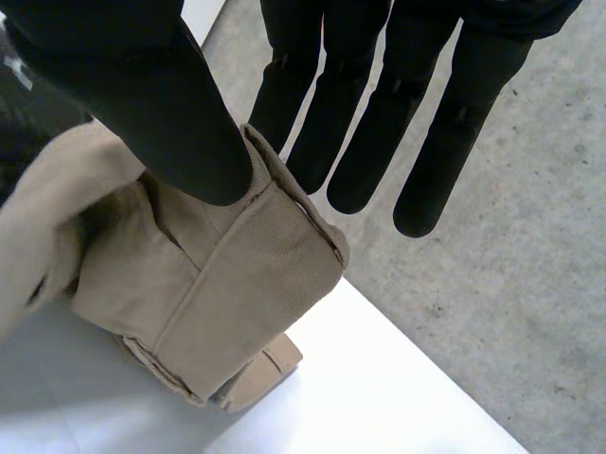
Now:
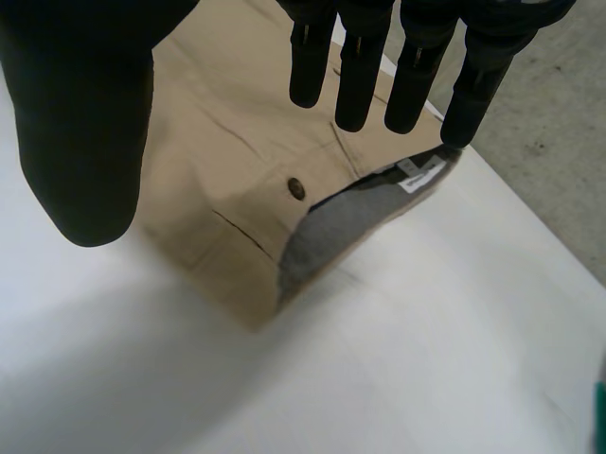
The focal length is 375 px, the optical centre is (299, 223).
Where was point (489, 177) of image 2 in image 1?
[398, 344]
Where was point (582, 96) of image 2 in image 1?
[462, 265]
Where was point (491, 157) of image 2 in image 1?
[397, 319]
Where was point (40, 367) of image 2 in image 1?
out of view
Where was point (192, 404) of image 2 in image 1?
out of view
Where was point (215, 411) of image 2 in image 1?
out of view
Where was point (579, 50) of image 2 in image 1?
[451, 226]
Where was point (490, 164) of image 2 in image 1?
[398, 326]
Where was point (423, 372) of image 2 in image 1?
out of view
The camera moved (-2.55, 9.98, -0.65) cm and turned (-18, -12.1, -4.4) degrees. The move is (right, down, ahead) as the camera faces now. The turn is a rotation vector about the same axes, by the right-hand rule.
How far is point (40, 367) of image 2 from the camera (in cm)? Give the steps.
In image 1: out of view, so can't triangulate
Estimated depth ~ 15.4 cm
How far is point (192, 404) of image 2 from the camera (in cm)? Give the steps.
In image 1: out of view, so can't triangulate
Estimated depth ~ 17.2 cm
